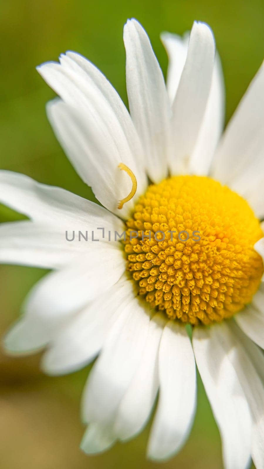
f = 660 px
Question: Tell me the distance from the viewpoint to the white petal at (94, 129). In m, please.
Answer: 0.062m

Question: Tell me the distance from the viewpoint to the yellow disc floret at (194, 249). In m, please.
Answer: 0.069m

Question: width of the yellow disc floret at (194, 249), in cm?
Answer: 1.4cm

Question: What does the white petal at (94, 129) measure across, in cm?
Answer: 0.7cm

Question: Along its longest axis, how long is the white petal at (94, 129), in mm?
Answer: 16mm

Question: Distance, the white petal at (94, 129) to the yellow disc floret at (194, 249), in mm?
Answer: 17mm

